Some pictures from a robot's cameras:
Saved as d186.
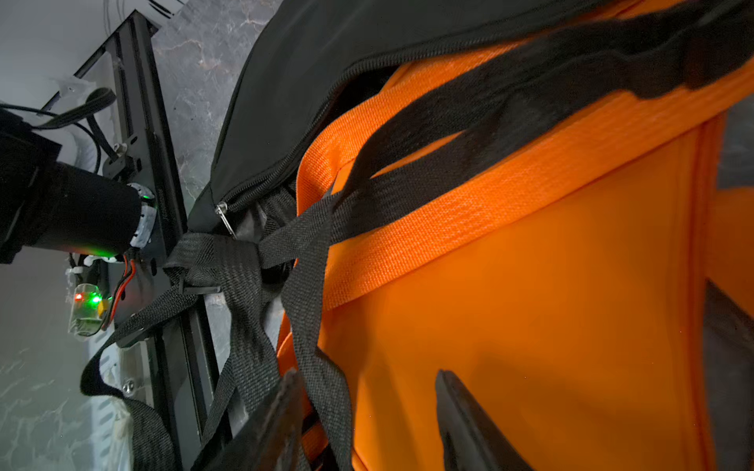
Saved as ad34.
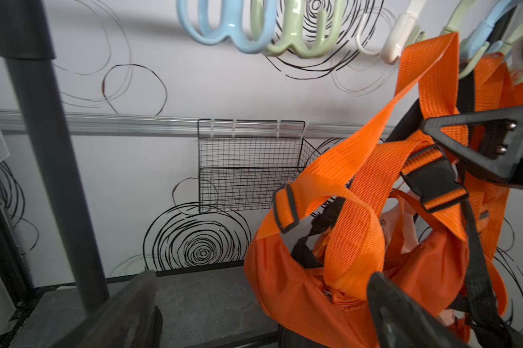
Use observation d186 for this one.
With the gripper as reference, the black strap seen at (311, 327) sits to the left.
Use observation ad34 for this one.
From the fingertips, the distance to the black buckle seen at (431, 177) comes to 21 cm.
